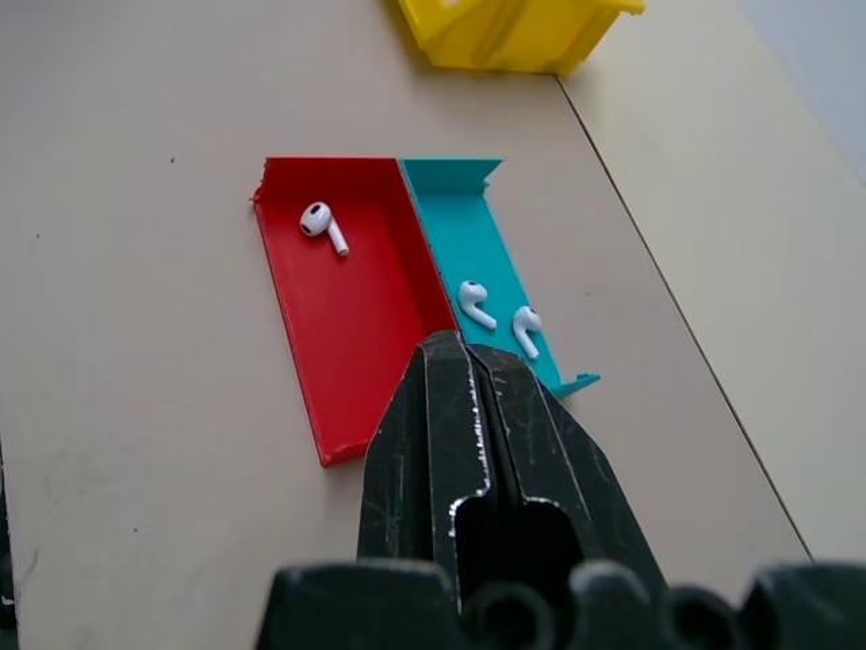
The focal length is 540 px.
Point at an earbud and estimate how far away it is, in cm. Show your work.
Location: (470, 294)
Edge pixels: (466, 280), (481, 325)
Span in the image = sqrt((481 - 466)**2 + (325 - 280)**2) = 47 px
Physical span ~ 2.6 cm
Depth = focal length * physical span / span in the image = 540 * 2.6 / 47 = 29.9 cm
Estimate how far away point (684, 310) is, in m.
0.379
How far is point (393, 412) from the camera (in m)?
0.073
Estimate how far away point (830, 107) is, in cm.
60.3
